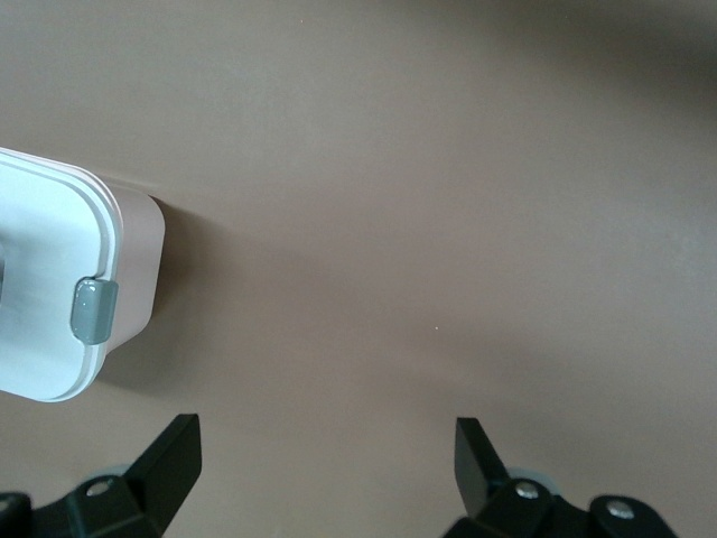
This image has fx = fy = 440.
Camera distance of the surface at 420,110, in centimeters? Roughly is fine. Say it as you would aloud.
fifty-one centimetres
If I drew a straight line from the surface at 520,63 to the pale pink tub at pixel 139,263, how long would it be, in centimeters? Roughly is fine. Say it as you would aloud.
forty-eight centimetres
Is the camera more than 30 centimetres away from the surface at 298,76? Answer yes or no.
yes
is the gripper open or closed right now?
it's open, with a wide gap between the two fingers.
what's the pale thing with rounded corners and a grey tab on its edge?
it looks like a plastic container with a clip-on lid.
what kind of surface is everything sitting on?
it's a plain, smooth surface in a beige-grey colour.
Distance of the pale pink tub at pixel 139,263 from camera < 100 centimetres? Answer yes or no.
yes
